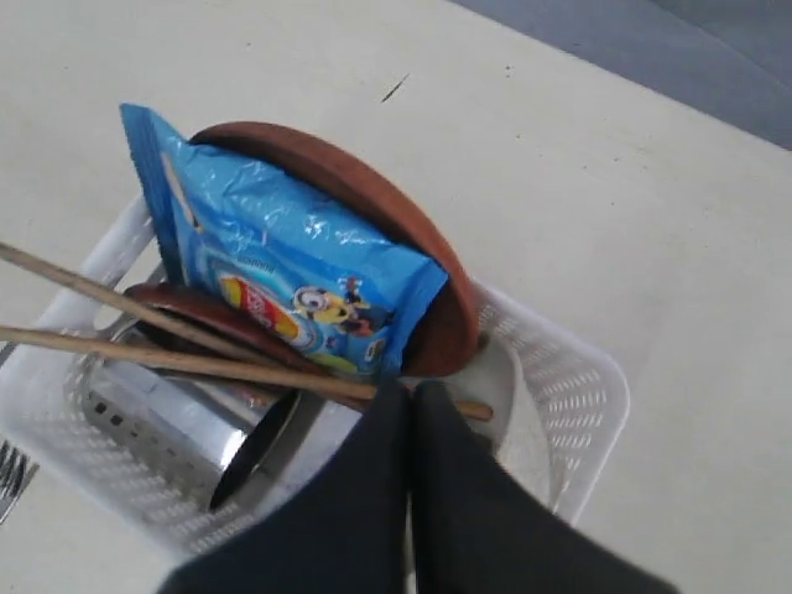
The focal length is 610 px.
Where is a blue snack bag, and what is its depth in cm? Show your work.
Pixel: (251, 235)
Edges: (138, 177), (413, 328)
Size in the image = √((413 - 138)² + (328 - 177)²) = 314 px
Actual size ≈ 12.5 cm
Distance = focal length × actual size / size in the image = 610 × 12.5 / 314 = 24.3 cm
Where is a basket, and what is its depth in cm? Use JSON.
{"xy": [576, 384], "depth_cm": 26.0}
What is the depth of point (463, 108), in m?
0.364
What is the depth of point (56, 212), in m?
0.357
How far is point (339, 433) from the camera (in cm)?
31.3
